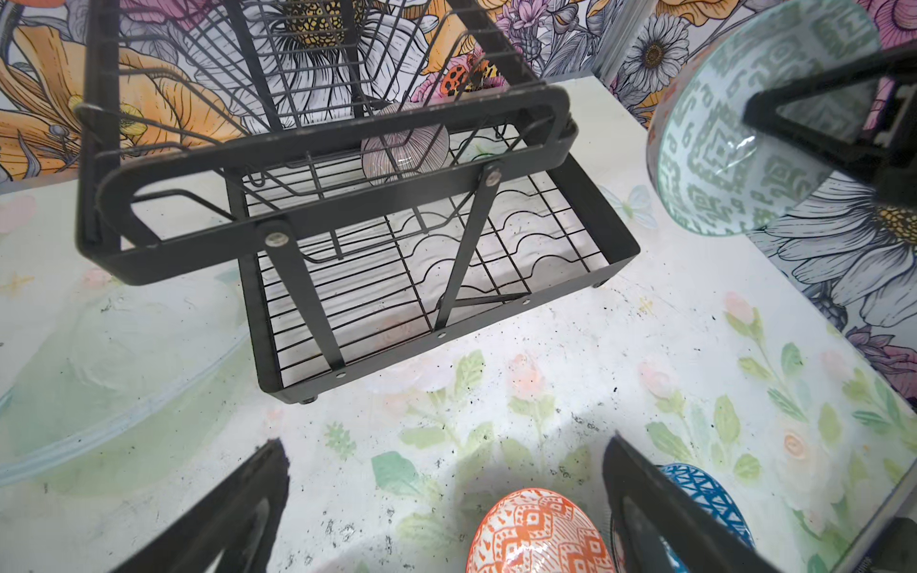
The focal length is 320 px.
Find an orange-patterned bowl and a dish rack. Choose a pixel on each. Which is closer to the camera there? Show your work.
Orange-patterned bowl: pixel (536, 534), depth ≈ 28.3 cm
Dish rack: pixel (387, 263), depth ≈ 39.1 cm
Comparison: 28.3 < 39.1
Closer to the camera: orange-patterned bowl
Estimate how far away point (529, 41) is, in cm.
57.9
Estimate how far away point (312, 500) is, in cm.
28.3
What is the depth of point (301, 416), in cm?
31.1
